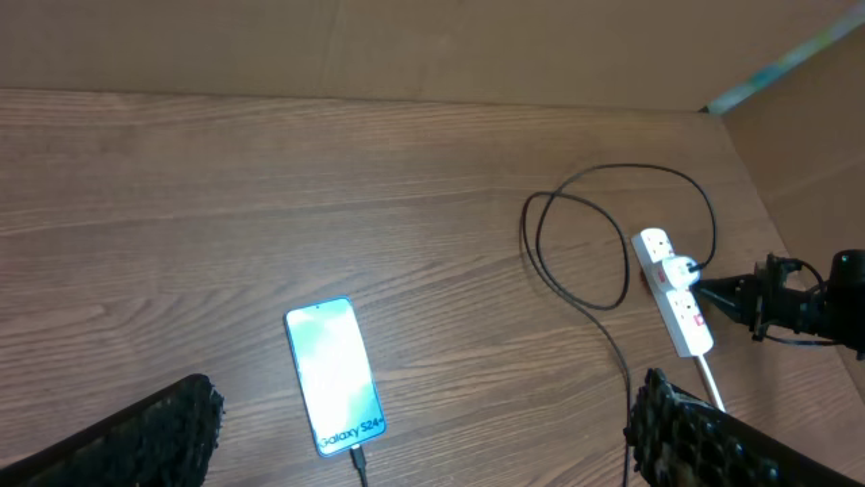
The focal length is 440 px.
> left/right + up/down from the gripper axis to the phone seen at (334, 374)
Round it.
You'd move 0.11 meters to the left and 0.27 meters down.
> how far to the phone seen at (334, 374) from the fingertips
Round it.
Around 0.41 meters to the phone seen at (334, 374).
